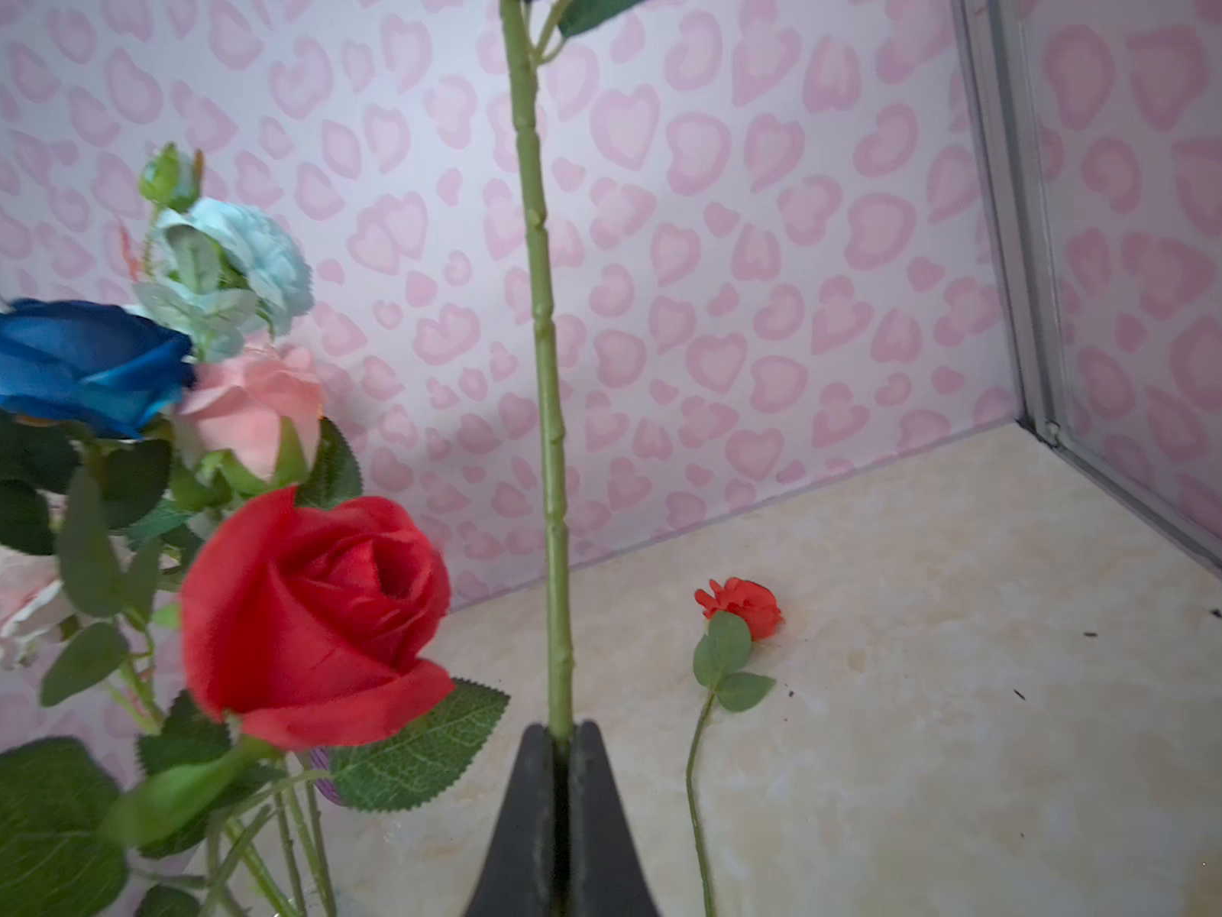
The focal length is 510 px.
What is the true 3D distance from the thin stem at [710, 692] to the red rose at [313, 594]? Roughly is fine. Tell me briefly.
Straight line: 18 in.
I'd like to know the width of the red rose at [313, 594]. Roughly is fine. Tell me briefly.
2 in
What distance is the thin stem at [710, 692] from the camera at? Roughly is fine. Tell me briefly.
I'd estimate 19 in.
